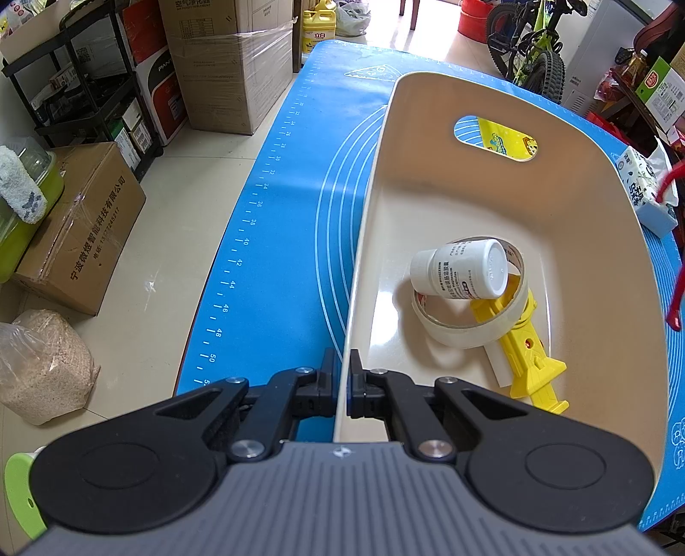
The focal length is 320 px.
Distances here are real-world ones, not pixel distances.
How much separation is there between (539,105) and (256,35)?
739 millimetres

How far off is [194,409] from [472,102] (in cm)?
26.8

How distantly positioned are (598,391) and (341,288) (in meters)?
0.23

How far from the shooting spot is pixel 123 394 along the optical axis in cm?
58.8

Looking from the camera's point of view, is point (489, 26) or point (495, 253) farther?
point (489, 26)

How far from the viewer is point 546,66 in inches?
19.84

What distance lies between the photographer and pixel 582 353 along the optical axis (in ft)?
0.68

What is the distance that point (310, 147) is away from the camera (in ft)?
1.01

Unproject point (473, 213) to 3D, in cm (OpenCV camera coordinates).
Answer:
(12.7, -6.6, 28.9)

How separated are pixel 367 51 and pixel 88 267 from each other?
2.493 feet

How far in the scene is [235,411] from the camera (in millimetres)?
76

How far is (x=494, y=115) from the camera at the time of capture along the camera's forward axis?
0.22m

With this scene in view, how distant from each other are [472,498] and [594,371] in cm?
23.4

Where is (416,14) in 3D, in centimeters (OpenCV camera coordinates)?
(42.2, -154.9, 133.8)

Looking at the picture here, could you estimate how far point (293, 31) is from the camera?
3.055 ft

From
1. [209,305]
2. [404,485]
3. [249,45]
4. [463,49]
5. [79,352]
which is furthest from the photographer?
[463,49]

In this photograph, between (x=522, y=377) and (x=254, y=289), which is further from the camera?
(x=254, y=289)

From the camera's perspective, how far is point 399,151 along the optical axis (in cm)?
26.2

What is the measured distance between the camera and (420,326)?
23.8 centimetres

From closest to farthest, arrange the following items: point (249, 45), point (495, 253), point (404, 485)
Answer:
1. point (404, 485)
2. point (495, 253)
3. point (249, 45)

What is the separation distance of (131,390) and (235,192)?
1.954ft

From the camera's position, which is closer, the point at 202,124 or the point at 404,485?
the point at 404,485

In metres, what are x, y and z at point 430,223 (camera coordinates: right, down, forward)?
(0.079, -0.052, 0.280)
